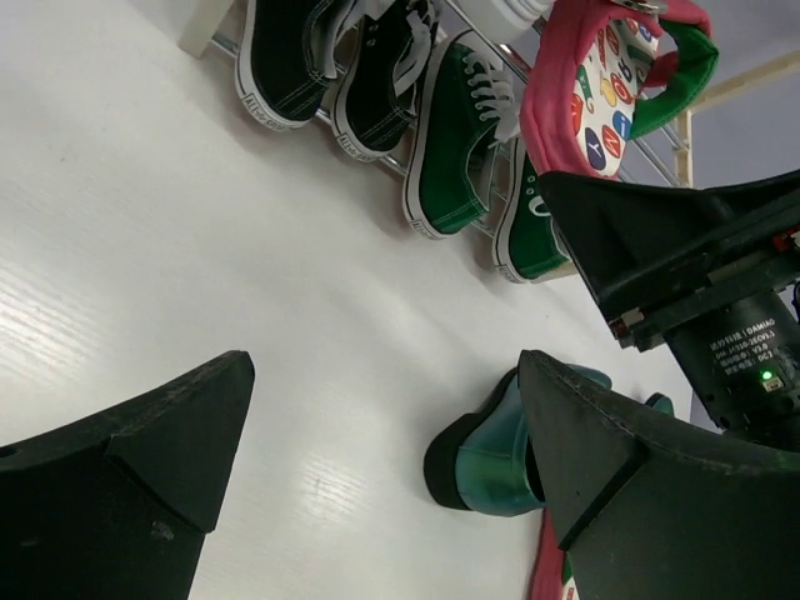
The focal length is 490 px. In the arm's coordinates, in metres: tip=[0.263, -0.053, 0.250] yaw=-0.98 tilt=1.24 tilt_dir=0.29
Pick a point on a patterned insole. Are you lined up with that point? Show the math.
Patterned insole: pixel (613, 74)
Spot straight below the gripper: (163, 397)
Gap right in the image ≈ 0.216 m
Gap up in the image ≈ 0.223 m
Image right, in the arm's axes = (cos(yaw), sin(yaw)) = (cos(-0.98), sin(-0.98)) = (0.557, -0.830)
Image up, in the arm's axes = (-sin(yaw), cos(yaw)) = (0.830, 0.557)
Move = gap right × image right + gap up × image up = 0.216 × (0.557, -0.830) + 0.223 × (0.830, 0.557) = (0.305, -0.055) m
New position = tip + move = (0.263, -0.053) + (0.305, -0.055) = (0.568, -0.108) m
Distance to move = √(0.305² + (-0.055)²) = 0.310 m
Lined up (within 0.02 m)? 0.310 ≥ 0.02, so no
